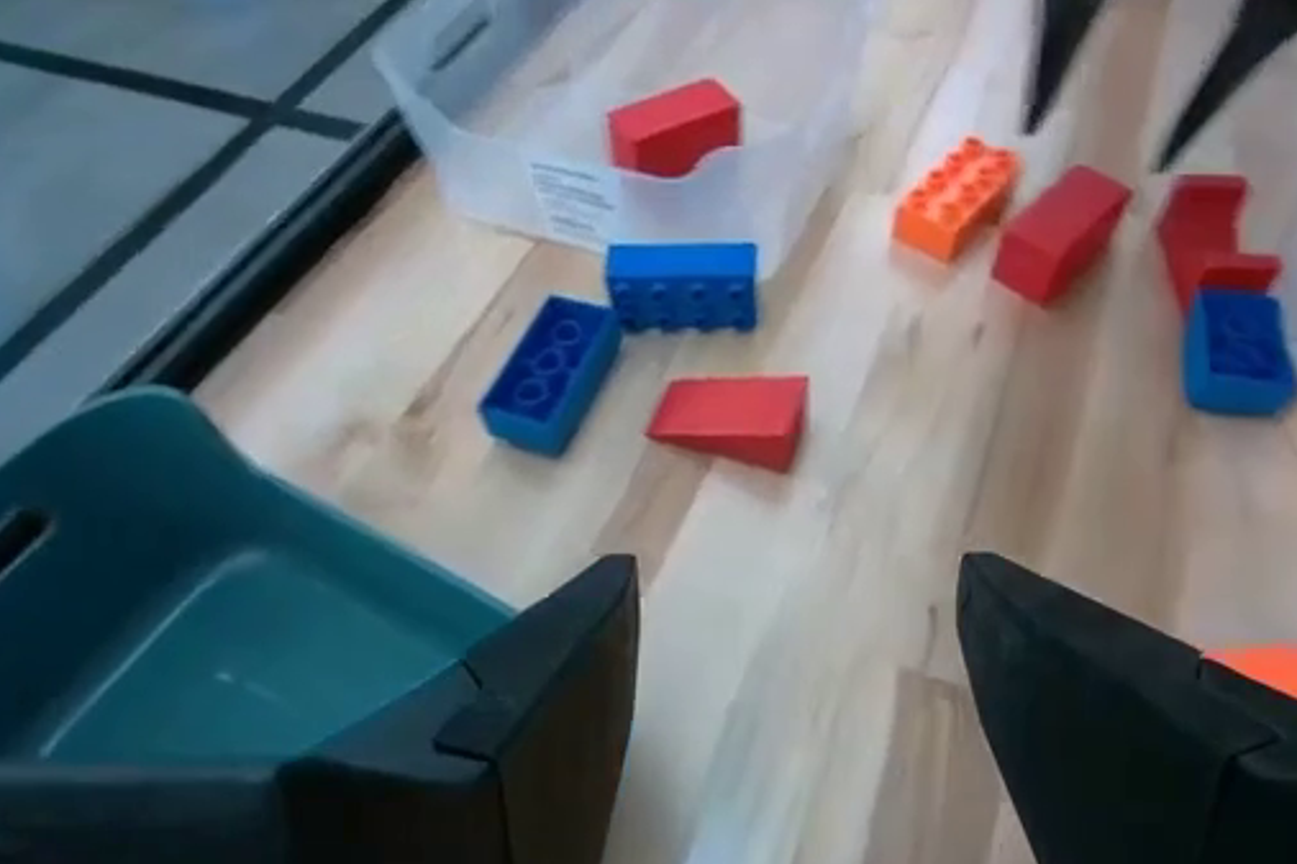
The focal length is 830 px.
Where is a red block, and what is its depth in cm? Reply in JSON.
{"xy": [675, 126], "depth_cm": 39.2}
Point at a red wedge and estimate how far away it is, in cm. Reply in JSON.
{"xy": [731, 419], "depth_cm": 32.1}
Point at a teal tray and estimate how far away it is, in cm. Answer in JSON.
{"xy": [149, 598], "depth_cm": 28.9}
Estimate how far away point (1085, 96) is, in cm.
45.8
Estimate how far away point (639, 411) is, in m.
0.345
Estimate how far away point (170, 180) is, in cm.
183.3
